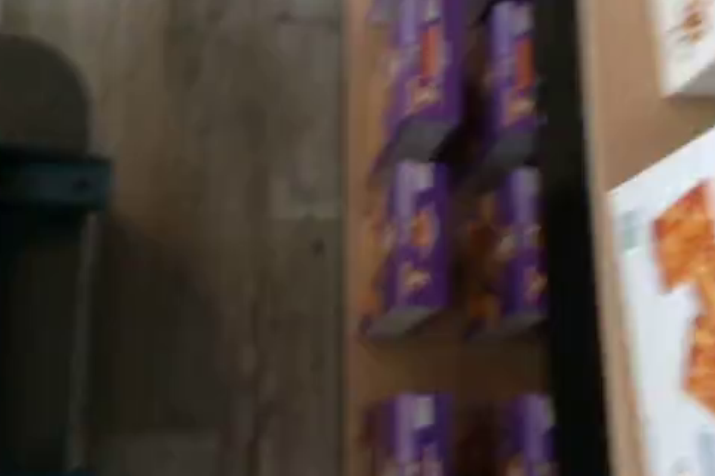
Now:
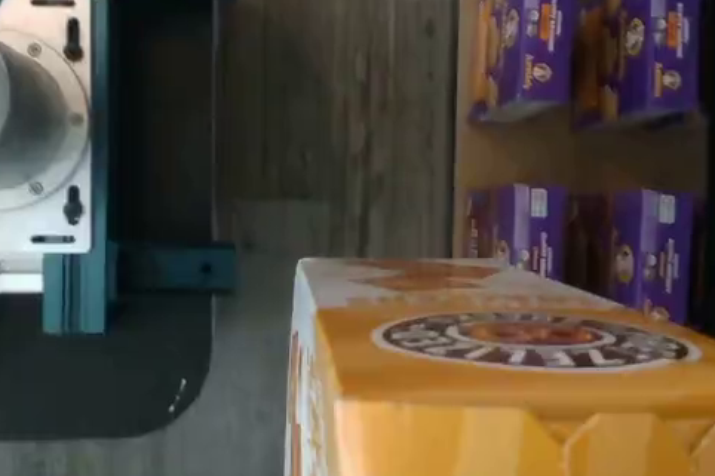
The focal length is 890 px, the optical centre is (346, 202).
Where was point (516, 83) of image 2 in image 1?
[396, 290]
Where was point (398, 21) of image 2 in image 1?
[286, 242]
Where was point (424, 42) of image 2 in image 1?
[313, 261]
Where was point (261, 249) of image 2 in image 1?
out of view
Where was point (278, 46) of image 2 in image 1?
[164, 270]
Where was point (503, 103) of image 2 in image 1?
[385, 312]
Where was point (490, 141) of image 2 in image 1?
[381, 357]
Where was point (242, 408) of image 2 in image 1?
out of view
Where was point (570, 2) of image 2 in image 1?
[447, 213]
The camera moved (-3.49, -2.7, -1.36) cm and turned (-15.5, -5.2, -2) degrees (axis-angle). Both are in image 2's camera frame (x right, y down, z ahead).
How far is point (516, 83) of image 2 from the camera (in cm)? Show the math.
In image 1: (396, 290)
Lens distortion: small
With the camera's turn undone = (396, 290) rotated by (15.5, 5.2, 2) degrees = (480, 50)
Shift in x = 480 - 516 = -36 px
Pixels from centre = 480 - 346 = 134 px
Depth = (focal length * move right - pixels from centre * move ahead) / shift = (890 * (-3.49) - 134 * (-1.36)) / (-36) = (-3106.1 - (-182.24)) / (-36) = -2923.86 / (-36) = 81.2 cm
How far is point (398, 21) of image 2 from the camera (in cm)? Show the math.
In image 1: (286, 242)
Lens distortion: small
With the camera's turn undone = (286, 242) rotated by (15.5, 5.2, 2) degrees = (370, -3)
Shift in x = 370 - 398 = -28 px
Pixels from centre = 370 - 346 = 24 px
Depth = (focal length * move right - pixels from centre * move ahead) / shift = (890 * (-3.49) - 24 * (-1.36)) / (-28) = (-3106.1 - (-32.64)) / (-28) = -3073.46 / (-28) = 109.8 cm
